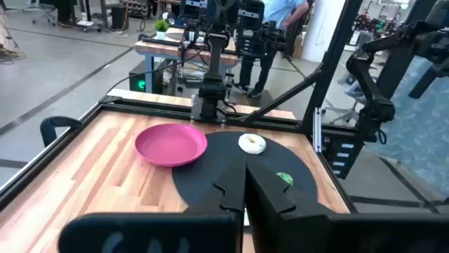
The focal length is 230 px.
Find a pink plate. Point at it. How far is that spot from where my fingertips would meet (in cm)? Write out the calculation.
Where the fingertips would meet: pixel (247, 168), depth ≈ 11.0 cm
Pink plate: pixel (170, 143), depth ≈ 66.8 cm
Ahead = object depth - fingertip depth = 66.8 - 11.0 = 55.8 cm
Right of the fingertips ≈ -17.3 cm
Down from the fingertips ≈ 2.5 cm
Distance = √(ahead² + right² + down²) = √(55.8² + (-17.3)² + 2.5²) = 58.5 cm
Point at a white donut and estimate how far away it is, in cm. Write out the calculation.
Position in the image: (251, 143)
Edges: (238, 144), (265, 144)
Span in the image = 265 - 238 = 27 px
True span ≈ 8.2 cm
Distance from the camera = focal length · true span / span in the image = 230 · 8.2 / 27 = 69.9 cm
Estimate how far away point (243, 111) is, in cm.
89.8
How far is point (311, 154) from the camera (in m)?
0.740
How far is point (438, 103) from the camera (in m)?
2.054
